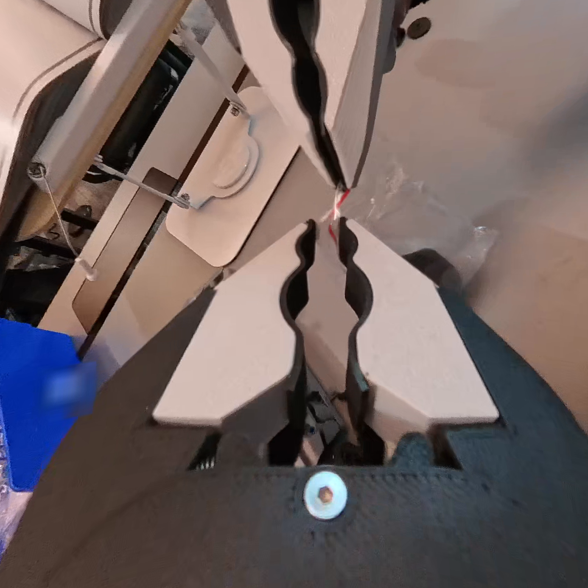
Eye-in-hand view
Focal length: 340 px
Farther one, point <295, 339> or point <404, 43>? Reply in plain English.
The farther one is point <404, 43>.

Could you estimate how far point <185, 291> is from the camera? Reply in plain English.
42.2 cm or so.

What's the depth of point <579, 3> in this frame? Reply in plain English.
It's 22.0 cm away.

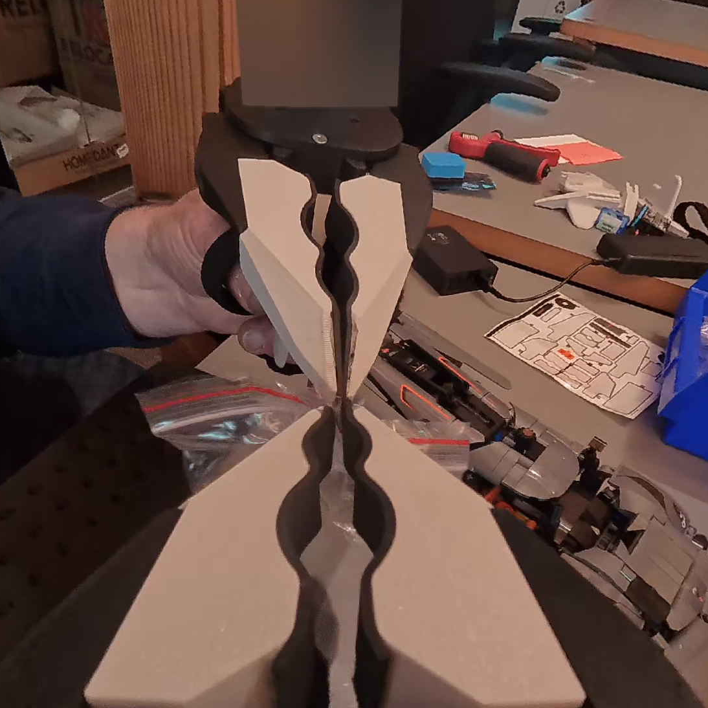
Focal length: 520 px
Farther one, point <50, 279> or point <592, 78>? Reply in plain English.
The farther one is point <592, 78>.

Could you estimate how far point <336, 562> is from the camera? Reply in plain English.
31.5 cm or so.

What's the depth of point <439, 83> in this frame? Reply in plain English.
It's 129.5 cm away.

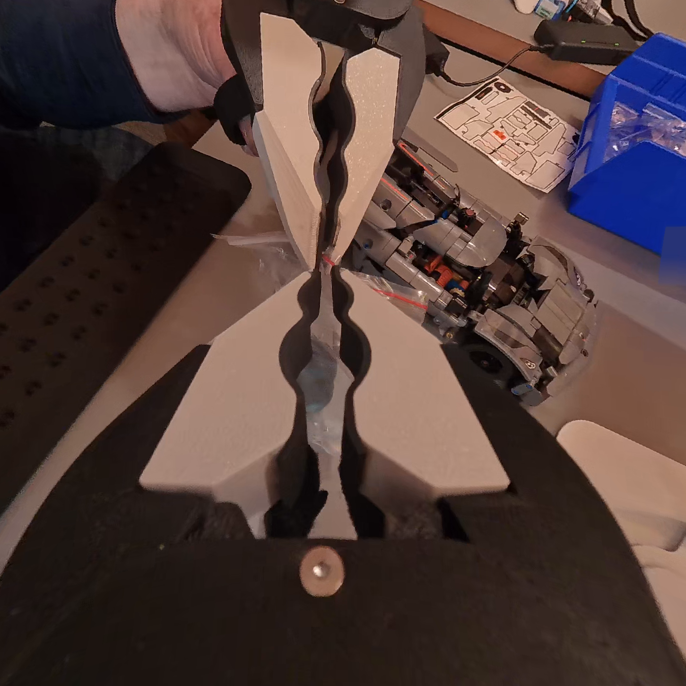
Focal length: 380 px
Farther one, point <634, 47> or point <329, 68>? Reply in plain English.
The farther one is point <634, 47>.

Could you estimate how far point <544, 109> is from the camera? Reply in plain English.
48.5 cm or so.

What's the depth of point <333, 171> in this frame? Reply in plain English.
It's 15.9 cm away.

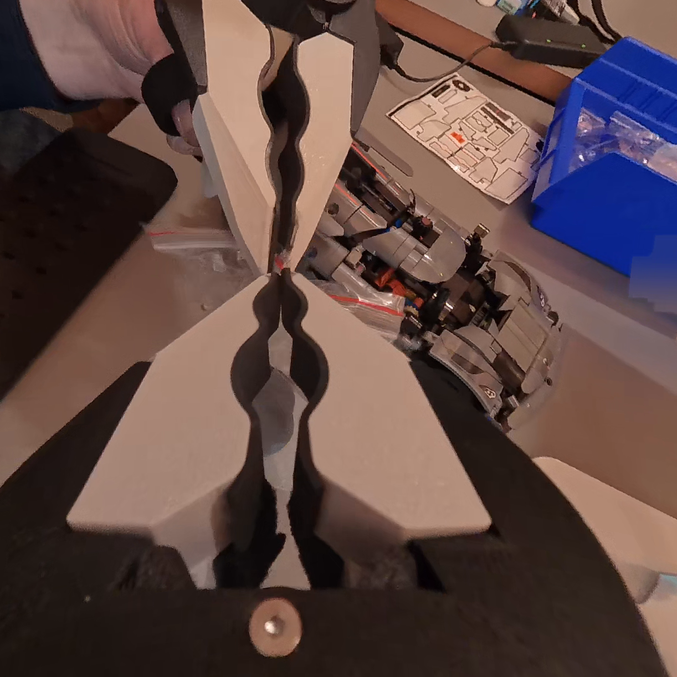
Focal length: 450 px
Farther one, point <150, 195> or point <371, 354>? Reply in plain English.
The farther one is point <150, 195>.

Could you estimate how far point <528, 471> is from the camera? Reply in plain English.
7.8 cm or so.

What's the depth of point <450, 249> in this frame? Reply in plain English.
It's 32.1 cm away.

